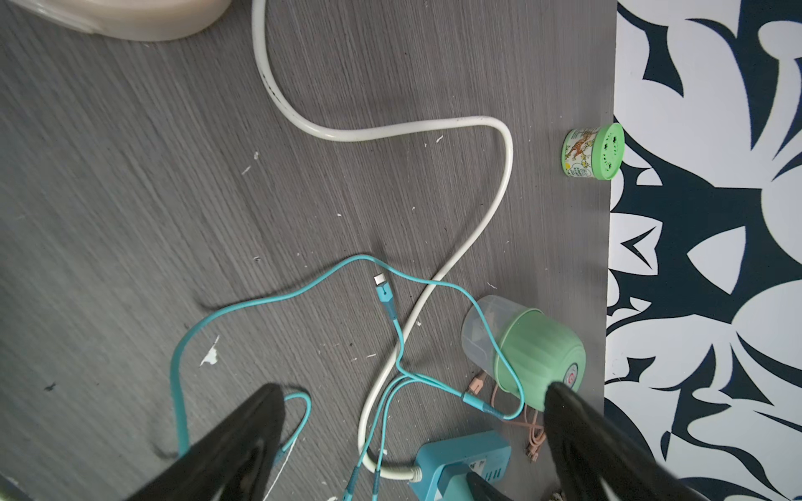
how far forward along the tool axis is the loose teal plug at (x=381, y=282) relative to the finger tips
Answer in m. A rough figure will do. 0.12
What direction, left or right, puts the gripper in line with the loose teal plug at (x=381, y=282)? left
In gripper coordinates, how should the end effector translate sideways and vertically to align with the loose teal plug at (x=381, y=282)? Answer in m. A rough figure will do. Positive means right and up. (-0.02, -0.03)
